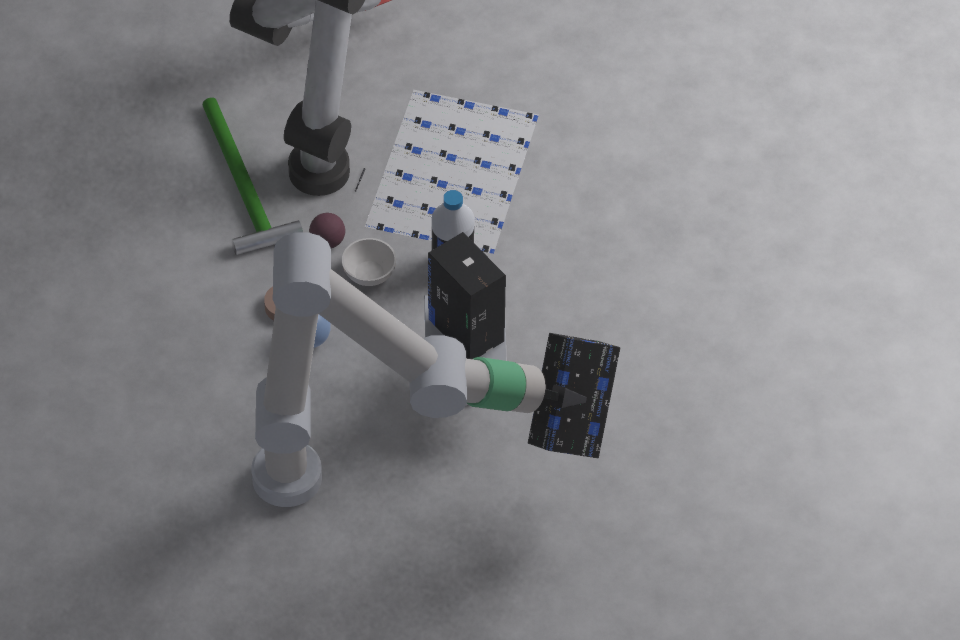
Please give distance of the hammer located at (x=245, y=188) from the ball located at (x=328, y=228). Approximately 0.17 m
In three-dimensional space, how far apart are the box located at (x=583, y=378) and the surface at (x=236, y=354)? Approximately 0.61 m
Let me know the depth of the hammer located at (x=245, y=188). Approximately 5.41 m
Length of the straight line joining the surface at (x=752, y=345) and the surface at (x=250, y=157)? Approximately 0.87 m
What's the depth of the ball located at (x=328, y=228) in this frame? Approximately 5.33 m
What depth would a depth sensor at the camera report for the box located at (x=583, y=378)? Approximately 4.92 m
